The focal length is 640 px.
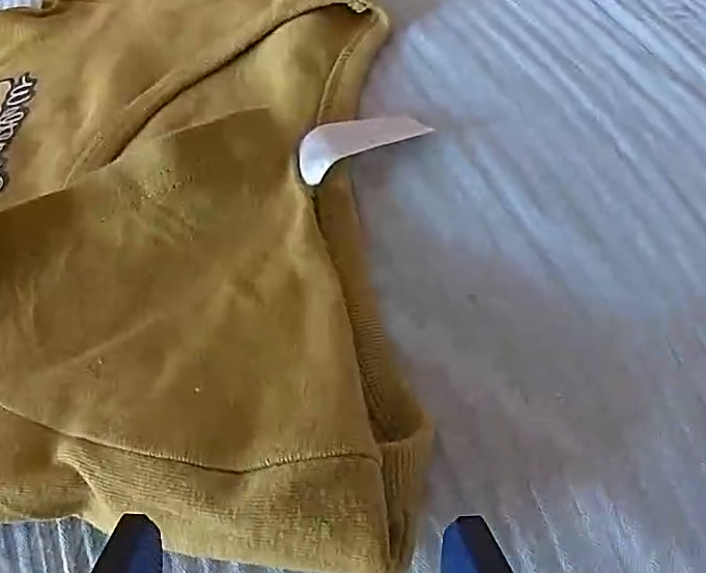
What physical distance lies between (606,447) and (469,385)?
39 millimetres

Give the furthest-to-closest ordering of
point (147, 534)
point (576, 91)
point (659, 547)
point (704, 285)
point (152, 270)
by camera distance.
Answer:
point (576, 91)
point (152, 270)
point (704, 285)
point (659, 547)
point (147, 534)

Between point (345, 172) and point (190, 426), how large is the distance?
3.68 inches

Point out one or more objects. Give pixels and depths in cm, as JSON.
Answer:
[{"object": "sweatshirt", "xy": [137, 283], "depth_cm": 17.8}]

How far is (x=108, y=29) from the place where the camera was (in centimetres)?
27.7

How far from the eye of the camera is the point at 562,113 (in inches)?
7.79

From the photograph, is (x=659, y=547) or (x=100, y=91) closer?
(x=659, y=547)

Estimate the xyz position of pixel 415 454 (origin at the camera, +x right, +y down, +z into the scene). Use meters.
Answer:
(0.015, 0.039, 0.146)

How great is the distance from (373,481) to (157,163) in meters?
0.117

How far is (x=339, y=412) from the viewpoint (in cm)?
14.6

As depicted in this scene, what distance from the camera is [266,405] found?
0.492 ft

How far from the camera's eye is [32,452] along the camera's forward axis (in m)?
0.158

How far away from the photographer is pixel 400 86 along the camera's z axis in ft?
0.714

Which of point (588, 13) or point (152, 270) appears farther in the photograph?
point (588, 13)

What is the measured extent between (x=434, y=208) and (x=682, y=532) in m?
0.113

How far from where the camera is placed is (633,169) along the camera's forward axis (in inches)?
7.16

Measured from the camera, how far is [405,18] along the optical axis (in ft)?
0.777

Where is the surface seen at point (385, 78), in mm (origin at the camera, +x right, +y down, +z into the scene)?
(12, -75, 221)
